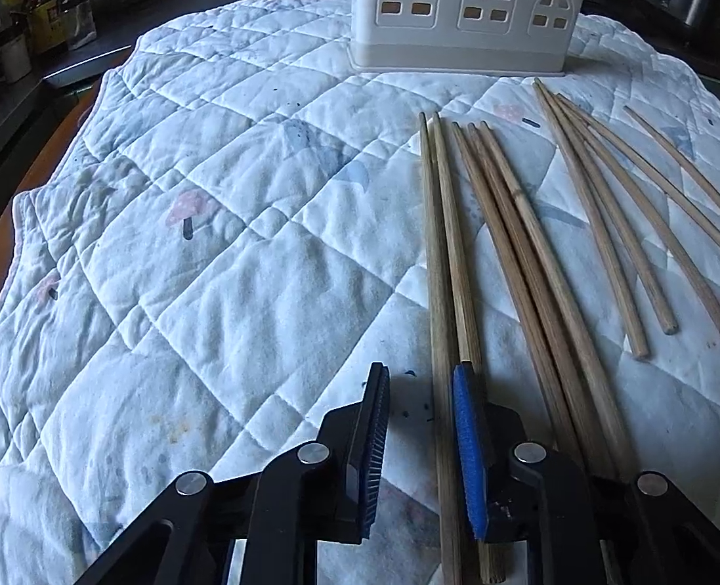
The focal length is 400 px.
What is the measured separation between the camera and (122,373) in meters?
0.139

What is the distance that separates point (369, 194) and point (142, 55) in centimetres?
36.1

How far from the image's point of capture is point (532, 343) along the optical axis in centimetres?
13.7

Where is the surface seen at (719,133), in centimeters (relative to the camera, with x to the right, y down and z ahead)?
(35.5, -15.9, 26.1)

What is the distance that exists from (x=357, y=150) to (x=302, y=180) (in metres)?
0.038

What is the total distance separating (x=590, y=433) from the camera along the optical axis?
113 millimetres

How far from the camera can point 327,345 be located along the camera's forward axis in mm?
144

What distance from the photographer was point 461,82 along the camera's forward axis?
0.268 m

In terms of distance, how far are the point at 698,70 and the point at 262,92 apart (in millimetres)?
932

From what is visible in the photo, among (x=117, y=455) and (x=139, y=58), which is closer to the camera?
(x=117, y=455)

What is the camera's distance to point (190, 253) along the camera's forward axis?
0.568ft

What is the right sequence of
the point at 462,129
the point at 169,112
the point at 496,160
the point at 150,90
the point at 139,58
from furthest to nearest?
the point at 139,58 > the point at 150,90 > the point at 169,112 > the point at 462,129 > the point at 496,160

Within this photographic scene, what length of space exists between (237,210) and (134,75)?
0.849 feet

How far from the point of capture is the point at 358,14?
0.247 meters

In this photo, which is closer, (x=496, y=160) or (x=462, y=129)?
(x=496, y=160)

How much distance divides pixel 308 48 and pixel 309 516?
35.9 centimetres

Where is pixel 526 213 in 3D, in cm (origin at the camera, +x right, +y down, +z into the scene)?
(7.7, -3.7, 17.4)

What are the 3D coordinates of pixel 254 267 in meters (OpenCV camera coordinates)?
(-0.044, -0.010, 0.166)

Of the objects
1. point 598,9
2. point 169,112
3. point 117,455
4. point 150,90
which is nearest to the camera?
point 117,455

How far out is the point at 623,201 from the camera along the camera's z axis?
191mm

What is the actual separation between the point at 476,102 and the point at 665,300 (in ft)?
0.600

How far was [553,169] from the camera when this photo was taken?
20.5 cm

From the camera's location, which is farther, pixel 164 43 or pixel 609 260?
pixel 164 43
